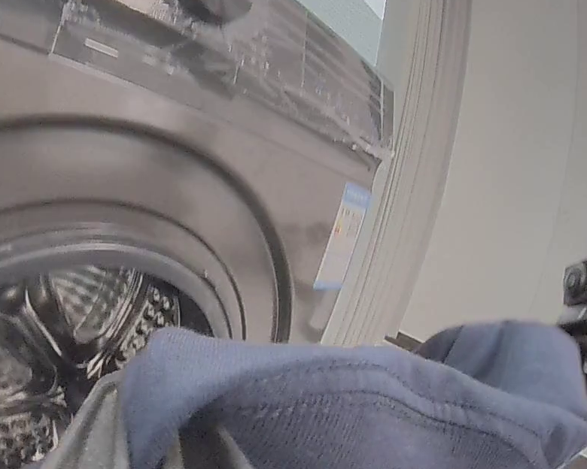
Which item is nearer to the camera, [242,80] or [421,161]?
[242,80]

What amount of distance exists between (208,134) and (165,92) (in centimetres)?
4.4

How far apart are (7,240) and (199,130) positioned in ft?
0.45

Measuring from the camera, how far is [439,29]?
1.91m

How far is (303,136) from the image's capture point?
0.32m

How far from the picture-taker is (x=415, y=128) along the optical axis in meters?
1.85

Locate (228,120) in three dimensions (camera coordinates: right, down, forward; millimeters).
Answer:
(-41, -76, 254)

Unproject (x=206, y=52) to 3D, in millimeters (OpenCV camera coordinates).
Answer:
(-47, -110, 218)

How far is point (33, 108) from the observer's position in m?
0.15

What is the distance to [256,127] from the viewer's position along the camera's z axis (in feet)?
0.91

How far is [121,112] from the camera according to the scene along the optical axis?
192 mm

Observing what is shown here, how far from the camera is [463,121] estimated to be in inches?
93.59

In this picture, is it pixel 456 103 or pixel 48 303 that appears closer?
pixel 48 303

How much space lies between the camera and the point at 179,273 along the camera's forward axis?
0.27 m

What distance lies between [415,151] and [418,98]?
0.803 feet

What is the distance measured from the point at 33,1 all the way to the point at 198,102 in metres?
0.12
